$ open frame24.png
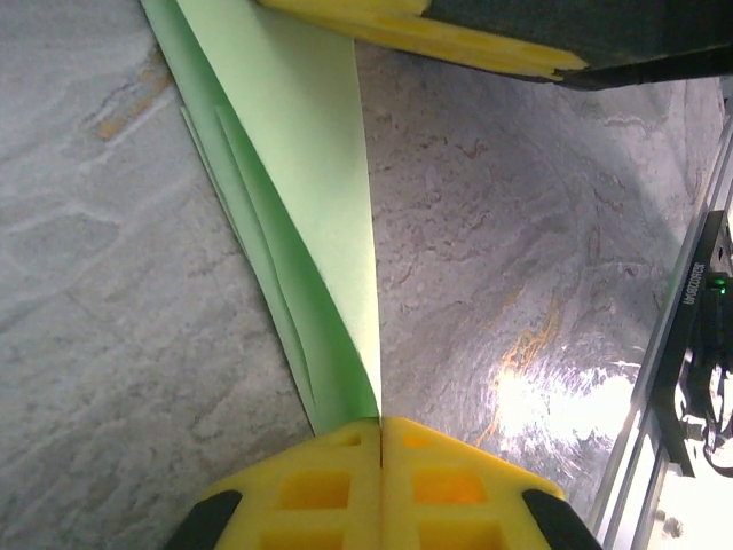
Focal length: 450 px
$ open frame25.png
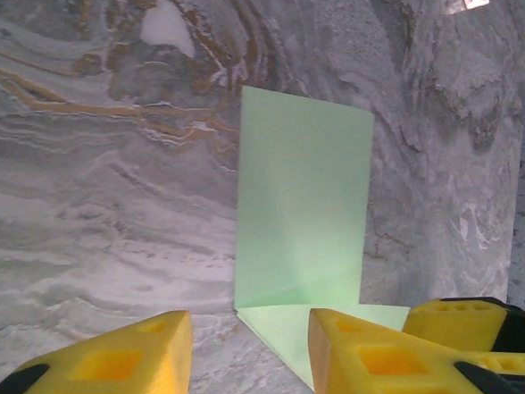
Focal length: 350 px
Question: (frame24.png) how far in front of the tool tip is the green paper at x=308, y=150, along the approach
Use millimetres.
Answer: 24

